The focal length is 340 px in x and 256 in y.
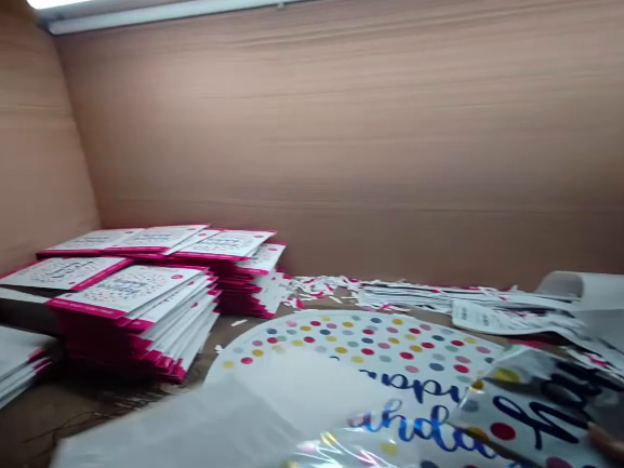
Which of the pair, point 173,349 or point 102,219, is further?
point 102,219

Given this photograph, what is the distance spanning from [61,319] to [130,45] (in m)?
0.61

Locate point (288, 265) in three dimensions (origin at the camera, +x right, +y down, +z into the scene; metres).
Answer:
(-0.050, 0.090, 0.739)

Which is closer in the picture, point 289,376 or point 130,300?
point 130,300

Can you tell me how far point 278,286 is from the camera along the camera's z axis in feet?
2.23

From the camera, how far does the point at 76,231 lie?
628mm

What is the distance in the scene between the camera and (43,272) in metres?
0.44

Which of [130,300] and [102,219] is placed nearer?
[130,300]

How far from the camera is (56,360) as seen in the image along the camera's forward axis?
340 millimetres

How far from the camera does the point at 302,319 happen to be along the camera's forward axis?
56.1 centimetres

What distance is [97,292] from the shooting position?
38.3 centimetres

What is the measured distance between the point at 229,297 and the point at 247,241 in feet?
0.44

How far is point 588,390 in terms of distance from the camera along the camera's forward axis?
32.4 centimetres

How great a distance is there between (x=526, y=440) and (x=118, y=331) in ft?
1.29

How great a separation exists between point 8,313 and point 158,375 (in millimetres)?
260

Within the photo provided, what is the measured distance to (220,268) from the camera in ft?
1.68

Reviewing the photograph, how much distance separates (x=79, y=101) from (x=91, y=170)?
0.16 meters

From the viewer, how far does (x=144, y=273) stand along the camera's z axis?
1.505 feet

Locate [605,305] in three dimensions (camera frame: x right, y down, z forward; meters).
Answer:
(0.401, 0.143, 0.605)

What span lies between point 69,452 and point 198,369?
8.60 inches

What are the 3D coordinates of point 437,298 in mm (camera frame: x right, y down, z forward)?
(212, 156, 669)
